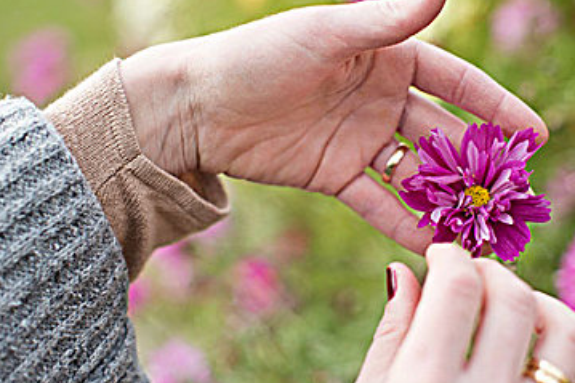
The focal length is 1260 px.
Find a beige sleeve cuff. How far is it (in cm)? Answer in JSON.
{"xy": [130, 170], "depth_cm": 53.4}
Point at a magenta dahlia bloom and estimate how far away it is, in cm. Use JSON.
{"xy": [478, 189], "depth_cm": 46.9}
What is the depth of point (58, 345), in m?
0.505
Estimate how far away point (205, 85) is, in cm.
53.6
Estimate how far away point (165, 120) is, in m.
0.544
